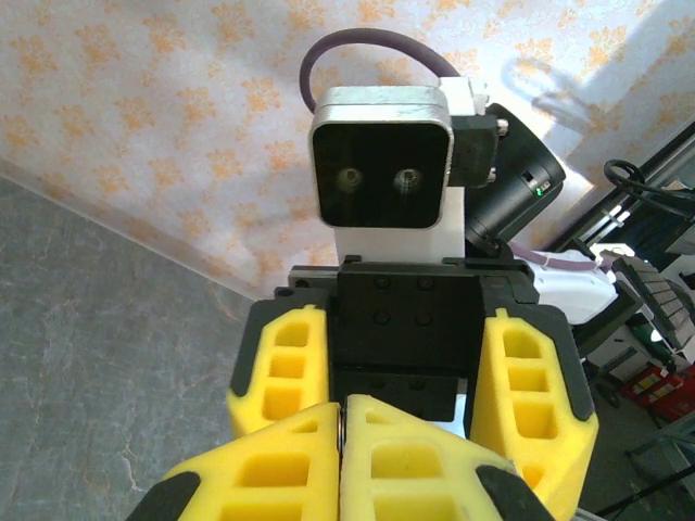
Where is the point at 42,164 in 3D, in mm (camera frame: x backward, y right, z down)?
(-669, -474, -154)

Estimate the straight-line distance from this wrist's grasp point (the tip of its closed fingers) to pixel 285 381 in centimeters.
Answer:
3.5

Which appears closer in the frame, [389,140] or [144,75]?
[389,140]

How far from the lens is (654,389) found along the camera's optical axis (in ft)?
11.723

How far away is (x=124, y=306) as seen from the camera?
0.568m

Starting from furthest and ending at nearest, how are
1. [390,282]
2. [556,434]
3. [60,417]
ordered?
1. [60,417]
2. [390,282]
3. [556,434]

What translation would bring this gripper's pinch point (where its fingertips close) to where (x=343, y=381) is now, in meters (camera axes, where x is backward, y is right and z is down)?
(-0.079, -0.001, 0.014)

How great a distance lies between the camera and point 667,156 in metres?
0.597

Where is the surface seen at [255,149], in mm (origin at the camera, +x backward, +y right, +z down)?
(-651, -132, -171)

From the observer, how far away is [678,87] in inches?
23.09

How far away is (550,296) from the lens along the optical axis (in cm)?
36.1

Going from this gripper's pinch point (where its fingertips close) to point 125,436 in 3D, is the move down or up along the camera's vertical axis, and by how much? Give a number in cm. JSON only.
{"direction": "down", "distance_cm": 15.3}

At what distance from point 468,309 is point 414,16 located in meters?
0.515

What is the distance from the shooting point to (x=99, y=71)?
59.1cm

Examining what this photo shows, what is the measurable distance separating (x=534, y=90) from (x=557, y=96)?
0.034 meters

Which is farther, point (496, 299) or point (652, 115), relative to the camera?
point (652, 115)

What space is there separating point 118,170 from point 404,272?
657 mm

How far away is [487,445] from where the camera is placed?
124 millimetres

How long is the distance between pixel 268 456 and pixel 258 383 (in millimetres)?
53

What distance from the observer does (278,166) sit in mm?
666

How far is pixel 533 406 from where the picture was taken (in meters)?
0.114

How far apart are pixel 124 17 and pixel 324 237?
417mm

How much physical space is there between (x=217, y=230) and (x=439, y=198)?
640 millimetres

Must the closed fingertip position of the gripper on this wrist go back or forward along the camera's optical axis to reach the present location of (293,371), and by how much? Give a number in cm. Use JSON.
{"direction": "forward", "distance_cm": 3.7}

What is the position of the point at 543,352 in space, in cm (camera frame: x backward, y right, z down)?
(-12.6, 6.0, 2.7)

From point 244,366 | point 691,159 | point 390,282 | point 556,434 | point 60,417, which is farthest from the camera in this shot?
point 691,159

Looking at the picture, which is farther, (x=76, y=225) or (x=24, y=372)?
(x=76, y=225)
